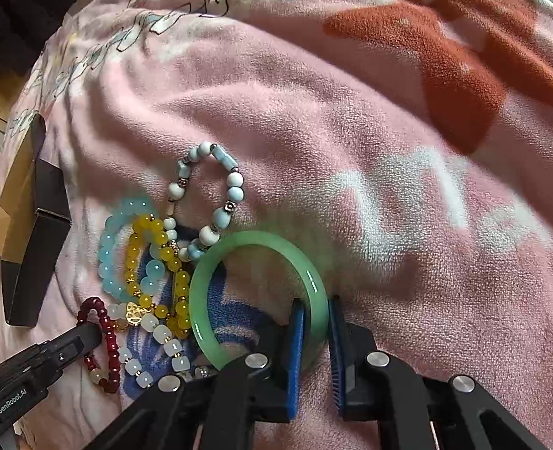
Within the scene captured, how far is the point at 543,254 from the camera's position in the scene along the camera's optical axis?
0.257 ft

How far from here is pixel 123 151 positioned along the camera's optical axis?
0.17 m

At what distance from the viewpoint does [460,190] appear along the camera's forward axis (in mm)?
100

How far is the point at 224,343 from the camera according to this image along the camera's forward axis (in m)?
0.13

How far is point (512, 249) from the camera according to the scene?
0.277 feet

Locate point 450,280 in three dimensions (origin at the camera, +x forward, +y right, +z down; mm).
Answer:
(91, 66, 21)

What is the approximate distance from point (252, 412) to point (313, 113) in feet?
0.41

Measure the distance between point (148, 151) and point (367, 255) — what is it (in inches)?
5.46

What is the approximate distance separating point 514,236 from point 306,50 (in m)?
0.15

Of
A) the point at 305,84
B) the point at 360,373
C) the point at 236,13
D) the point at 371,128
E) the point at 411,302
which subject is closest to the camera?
the point at 360,373

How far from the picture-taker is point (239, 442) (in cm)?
4.6

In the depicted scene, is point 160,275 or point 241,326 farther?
point 160,275

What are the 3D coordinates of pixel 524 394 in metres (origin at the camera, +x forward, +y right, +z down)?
(0.064, 0.098, 0.070)

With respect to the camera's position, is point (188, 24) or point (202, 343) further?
point (188, 24)

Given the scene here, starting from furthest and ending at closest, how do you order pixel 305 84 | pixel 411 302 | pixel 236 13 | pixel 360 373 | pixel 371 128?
pixel 236 13 → pixel 305 84 → pixel 371 128 → pixel 411 302 → pixel 360 373

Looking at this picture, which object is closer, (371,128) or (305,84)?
(371,128)

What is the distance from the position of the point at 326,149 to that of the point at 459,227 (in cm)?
6.6

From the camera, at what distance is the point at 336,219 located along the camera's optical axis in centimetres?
11.2

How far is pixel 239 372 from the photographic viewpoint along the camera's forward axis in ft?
0.23

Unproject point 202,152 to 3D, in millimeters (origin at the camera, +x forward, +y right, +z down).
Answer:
(139, -39, -37)

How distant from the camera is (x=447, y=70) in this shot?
10.7 cm

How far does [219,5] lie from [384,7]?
0.15 m

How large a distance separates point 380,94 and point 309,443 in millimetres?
173
